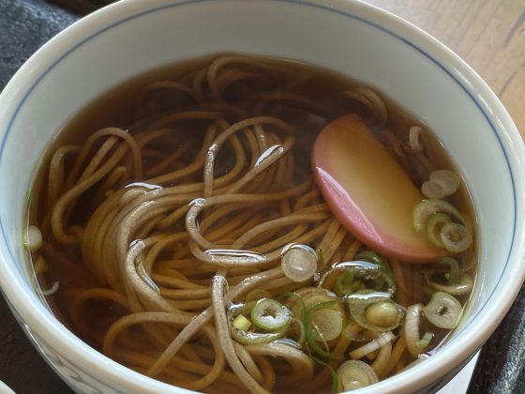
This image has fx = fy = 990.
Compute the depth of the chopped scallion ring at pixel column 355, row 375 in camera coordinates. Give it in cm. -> About 27.1 cm.
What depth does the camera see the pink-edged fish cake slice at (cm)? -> About 30.6 cm.
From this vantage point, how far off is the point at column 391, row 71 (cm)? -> About 30.5 cm.
